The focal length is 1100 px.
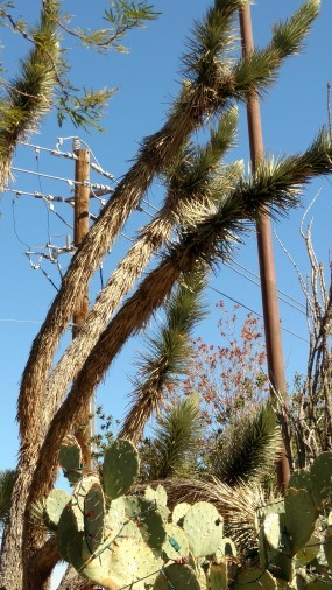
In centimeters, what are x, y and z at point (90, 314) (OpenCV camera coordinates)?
(-83, 21, 1198)

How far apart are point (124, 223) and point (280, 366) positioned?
7.88 feet

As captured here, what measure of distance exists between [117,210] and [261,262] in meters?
2.05

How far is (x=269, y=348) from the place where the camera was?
12.5m

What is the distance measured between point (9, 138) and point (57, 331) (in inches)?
101

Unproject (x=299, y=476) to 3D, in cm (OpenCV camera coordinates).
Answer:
(55, 74, 447)

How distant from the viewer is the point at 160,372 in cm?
1298

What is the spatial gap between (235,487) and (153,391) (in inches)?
59.3

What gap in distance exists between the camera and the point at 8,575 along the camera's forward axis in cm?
1221

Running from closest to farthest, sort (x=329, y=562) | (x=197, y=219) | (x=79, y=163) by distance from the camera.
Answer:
1. (x=329, y=562)
2. (x=197, y=219)
3. (x=79, y=163)

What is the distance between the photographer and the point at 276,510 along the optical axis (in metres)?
7.16

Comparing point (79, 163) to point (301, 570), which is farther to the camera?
point (79, 163)

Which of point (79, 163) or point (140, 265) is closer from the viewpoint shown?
point (140, 265)

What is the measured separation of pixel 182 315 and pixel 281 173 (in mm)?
2690

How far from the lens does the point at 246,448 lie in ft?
43.0

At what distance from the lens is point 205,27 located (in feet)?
39.2

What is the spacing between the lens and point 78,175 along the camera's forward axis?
17.4 meters

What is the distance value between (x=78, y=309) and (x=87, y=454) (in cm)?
202

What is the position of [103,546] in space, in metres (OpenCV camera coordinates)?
(-0.23, 0.93, 4.02)

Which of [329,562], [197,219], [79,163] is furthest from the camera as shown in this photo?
[79,163]

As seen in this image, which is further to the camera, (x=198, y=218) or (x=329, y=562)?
(x=198, y=218)

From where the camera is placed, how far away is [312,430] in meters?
7.51

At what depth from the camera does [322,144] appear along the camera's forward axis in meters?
11.1
